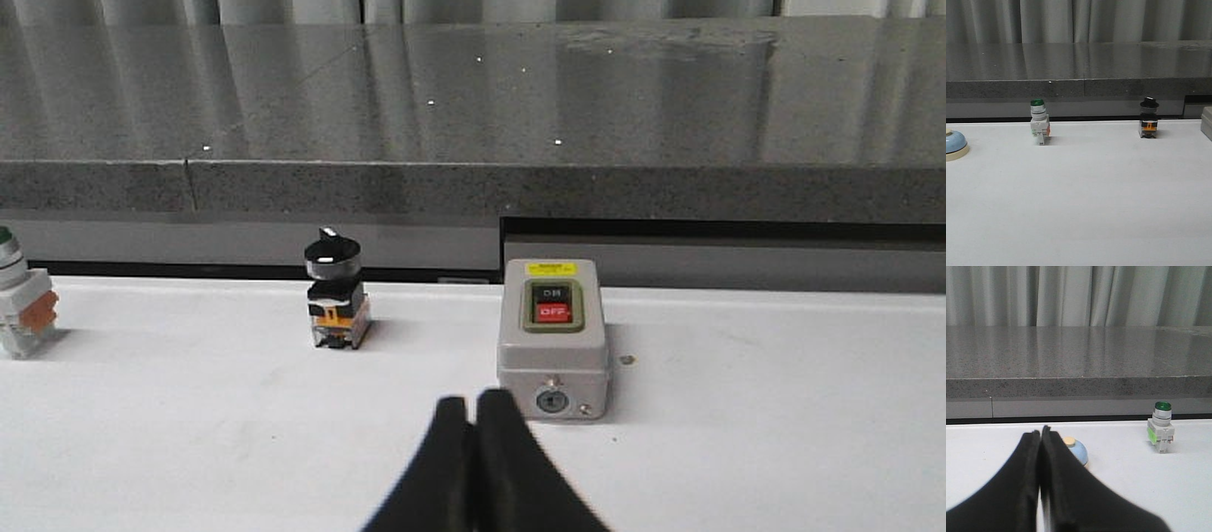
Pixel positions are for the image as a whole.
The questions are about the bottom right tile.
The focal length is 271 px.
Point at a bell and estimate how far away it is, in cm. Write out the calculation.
Location: (1078, 450)
Opposite edges: (1067, 436), (1088, 460)
Apparent span = √((1088 - 1067)² + (460 - 436)²) = 32 px
True span ≈ 4.6 cm
Depth = focal length × true span / apparent span = 271 × 4.6 / 32 = 39.0 cm
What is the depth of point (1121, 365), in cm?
57.6
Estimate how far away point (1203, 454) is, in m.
0.445
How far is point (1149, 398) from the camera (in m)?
0.538
